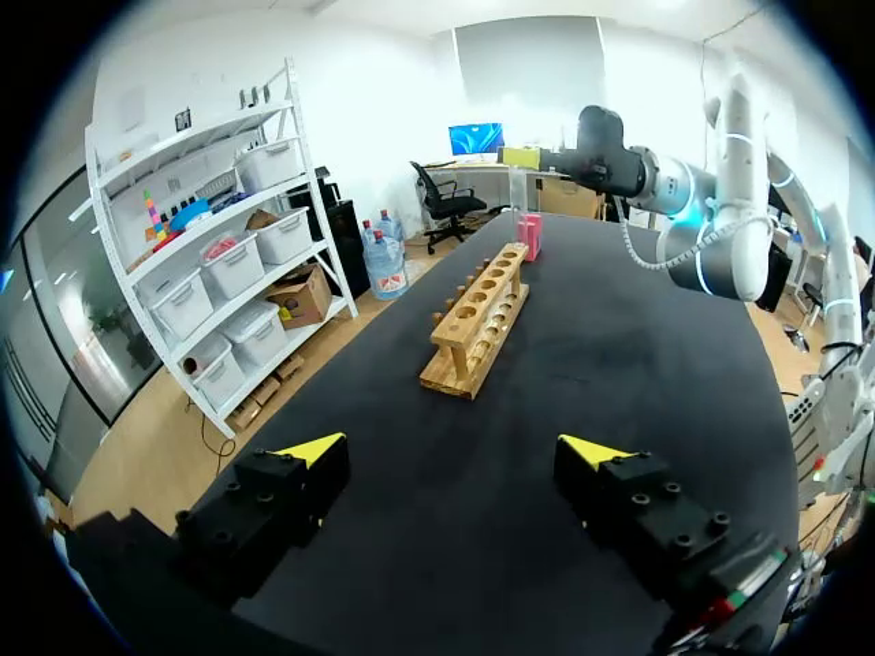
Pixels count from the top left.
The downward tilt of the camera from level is 37 deg.
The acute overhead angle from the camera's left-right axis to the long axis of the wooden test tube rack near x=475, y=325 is 61 deg.
